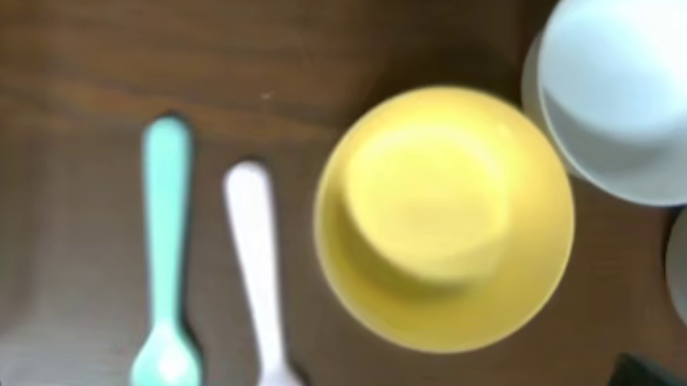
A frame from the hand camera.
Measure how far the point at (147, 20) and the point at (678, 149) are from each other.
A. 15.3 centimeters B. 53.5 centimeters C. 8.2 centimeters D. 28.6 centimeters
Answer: D. 28.6 centimeters
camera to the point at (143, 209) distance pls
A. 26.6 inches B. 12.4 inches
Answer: B. 12.4 inches
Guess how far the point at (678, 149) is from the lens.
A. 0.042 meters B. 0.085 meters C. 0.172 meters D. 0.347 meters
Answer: D. 0.347 meters
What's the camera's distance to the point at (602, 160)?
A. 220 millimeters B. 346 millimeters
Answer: B. 346 millimeters
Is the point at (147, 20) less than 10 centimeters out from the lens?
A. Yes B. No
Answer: B. No
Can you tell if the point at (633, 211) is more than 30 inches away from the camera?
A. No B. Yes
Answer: A. No
